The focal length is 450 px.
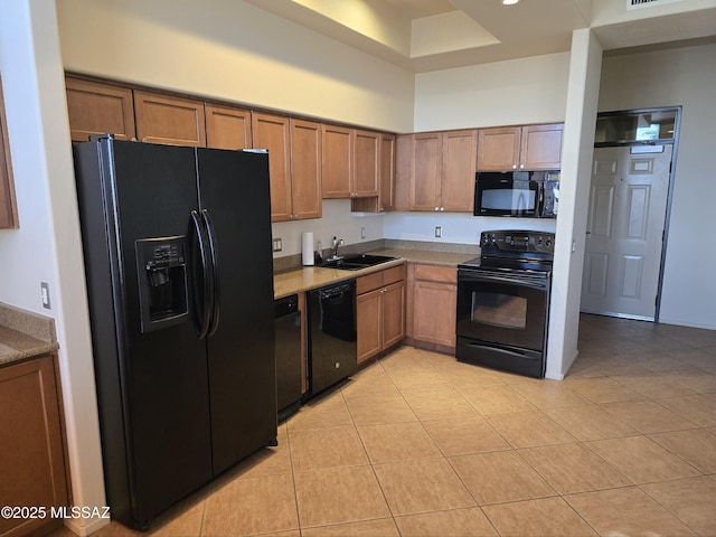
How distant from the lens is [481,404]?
335cm

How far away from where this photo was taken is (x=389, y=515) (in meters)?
2.21

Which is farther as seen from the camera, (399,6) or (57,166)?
(399,6)

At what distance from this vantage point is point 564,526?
214cm

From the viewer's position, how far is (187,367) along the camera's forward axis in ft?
7.12

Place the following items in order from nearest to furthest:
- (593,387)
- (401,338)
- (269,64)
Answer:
(269,64) < (593,387) < (401,338)

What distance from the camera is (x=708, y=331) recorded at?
496 centimetres

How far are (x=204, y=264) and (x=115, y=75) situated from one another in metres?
1.04

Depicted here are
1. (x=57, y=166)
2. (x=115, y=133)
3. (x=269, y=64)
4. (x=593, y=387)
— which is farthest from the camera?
(x=593, y=387)

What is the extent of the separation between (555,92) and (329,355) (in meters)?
2.98

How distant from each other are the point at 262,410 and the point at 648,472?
86.9 inches

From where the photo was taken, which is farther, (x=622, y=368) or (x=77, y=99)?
(x=622, y=368)

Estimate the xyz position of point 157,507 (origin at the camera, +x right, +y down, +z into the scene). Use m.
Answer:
(-0.93, 1.11, 2.11)

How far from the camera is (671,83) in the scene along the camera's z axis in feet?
16.0

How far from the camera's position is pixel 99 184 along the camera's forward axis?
1.87 metres

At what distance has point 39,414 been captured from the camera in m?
1.98

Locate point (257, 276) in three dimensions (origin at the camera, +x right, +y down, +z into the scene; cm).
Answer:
(-55, 5, 249)

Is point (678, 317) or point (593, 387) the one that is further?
point (678, 317)

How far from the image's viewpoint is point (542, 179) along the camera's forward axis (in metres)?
3.94

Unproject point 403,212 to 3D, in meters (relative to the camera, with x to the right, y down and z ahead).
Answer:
(0.49, -0.61, 4.88)

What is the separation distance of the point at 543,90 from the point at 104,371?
3970mm

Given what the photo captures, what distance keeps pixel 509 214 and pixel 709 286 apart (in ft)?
8.89

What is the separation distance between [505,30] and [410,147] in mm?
1496
